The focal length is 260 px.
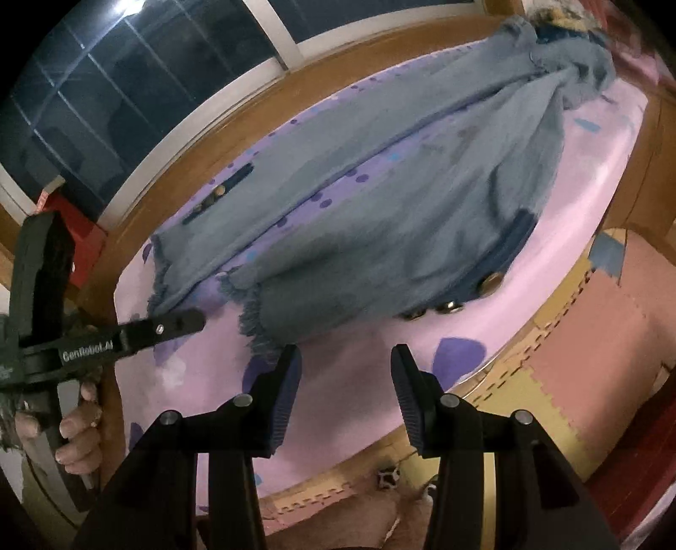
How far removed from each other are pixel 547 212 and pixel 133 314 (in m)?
0.496

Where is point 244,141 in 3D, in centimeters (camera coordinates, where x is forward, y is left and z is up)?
(36.5, 15.9, 23.9)

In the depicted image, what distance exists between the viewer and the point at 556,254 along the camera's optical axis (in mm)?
130

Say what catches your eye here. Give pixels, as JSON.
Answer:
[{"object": "dark window", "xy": [127, 85]}, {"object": "jeans", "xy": [380, 203]}]

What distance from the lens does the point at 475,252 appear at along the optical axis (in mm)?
139

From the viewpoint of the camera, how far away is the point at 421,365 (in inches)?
5.36

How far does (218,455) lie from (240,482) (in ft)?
0.039

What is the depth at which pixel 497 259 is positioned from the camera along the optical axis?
0.132 m

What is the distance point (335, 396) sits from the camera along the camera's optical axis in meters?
0.144

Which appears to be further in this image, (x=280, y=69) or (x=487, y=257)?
(x=280, y=69)

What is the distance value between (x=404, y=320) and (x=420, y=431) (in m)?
0.087

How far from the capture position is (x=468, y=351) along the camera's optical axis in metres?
0.129

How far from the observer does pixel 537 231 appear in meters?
0.140

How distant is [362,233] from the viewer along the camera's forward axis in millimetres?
168

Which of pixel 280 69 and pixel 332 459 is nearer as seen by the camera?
pixel 332 459

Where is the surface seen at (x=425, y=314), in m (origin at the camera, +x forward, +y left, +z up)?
(0.147, -0.051, -0.017)

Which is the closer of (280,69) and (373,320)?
(373,320)

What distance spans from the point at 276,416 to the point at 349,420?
2.93 inches
